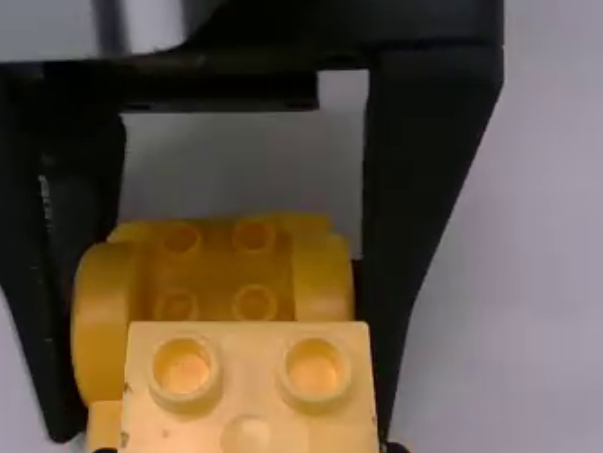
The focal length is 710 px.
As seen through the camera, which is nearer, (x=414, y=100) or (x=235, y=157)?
(x=414, y=100)

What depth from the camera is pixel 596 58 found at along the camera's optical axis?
0.211 metres

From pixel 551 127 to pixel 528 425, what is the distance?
0.084 metres

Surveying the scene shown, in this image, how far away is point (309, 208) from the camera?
0.186 m

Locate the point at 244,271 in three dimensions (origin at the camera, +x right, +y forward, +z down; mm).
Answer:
(-11, 129, 8)

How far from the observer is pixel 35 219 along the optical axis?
0.415 feet

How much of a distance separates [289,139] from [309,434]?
12.2 cm

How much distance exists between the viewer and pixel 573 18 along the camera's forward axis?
0.220 metres

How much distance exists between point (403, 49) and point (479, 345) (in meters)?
0.081

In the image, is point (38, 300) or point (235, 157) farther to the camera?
point (235, 157)

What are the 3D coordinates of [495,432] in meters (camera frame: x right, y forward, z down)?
(0.041, 0.155, 0.044)

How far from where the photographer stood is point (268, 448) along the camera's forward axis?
0.085 metres

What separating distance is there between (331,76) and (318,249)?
0.092m

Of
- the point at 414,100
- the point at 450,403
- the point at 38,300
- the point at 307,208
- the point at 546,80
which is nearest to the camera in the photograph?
the point at 414,100

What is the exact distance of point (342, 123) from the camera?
201mm

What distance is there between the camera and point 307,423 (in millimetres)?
88

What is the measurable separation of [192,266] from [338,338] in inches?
1.78

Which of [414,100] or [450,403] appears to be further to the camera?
[450,403]

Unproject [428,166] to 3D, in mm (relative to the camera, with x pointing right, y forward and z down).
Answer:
(20, 116, -10)

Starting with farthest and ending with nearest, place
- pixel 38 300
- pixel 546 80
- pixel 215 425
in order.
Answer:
1. pixel 546 80
2. pixel 38 300
3. pixel 215 425

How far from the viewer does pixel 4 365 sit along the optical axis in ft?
0.540

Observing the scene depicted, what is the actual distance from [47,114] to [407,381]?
0.314ft

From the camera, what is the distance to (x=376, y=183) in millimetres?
118
